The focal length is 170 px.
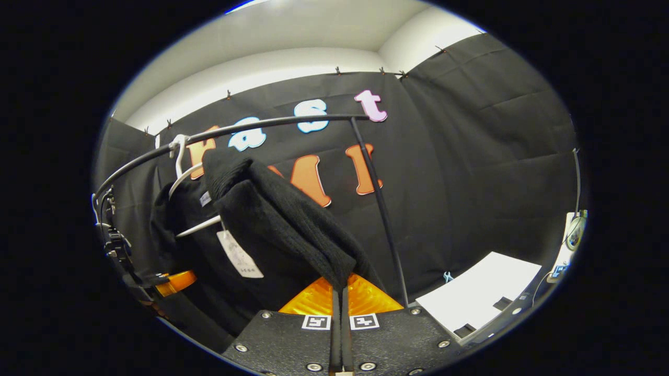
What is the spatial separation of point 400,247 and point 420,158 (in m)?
0.714

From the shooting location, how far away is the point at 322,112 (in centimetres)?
92.3

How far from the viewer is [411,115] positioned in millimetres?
1041

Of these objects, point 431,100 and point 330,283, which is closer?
point 330,283

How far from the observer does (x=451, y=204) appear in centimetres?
105.7

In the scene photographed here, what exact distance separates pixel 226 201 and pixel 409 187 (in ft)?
3.532

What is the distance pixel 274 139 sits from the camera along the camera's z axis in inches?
34.53

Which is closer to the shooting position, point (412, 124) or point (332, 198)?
point (332, 198)

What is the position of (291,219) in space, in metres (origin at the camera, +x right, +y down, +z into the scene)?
(-0.033, 0.024, 0.121)

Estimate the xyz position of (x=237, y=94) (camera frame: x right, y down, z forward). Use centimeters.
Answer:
(-69.8, -78.8, 83.8)

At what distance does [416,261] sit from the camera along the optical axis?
102.8cm

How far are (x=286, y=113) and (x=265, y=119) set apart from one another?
0.442 ft

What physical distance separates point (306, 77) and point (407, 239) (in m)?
1.486

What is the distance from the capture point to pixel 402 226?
100.9 cm

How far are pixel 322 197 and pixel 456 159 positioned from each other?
998mm

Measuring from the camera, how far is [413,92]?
3.458 ft

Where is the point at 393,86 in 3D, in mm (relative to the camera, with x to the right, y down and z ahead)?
(488, -984, 1052)

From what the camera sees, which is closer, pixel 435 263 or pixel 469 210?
pixel 469 210

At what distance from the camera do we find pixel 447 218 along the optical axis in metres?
1.078

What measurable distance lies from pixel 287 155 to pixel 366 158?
1.937ft

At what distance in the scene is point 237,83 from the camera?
844 mm
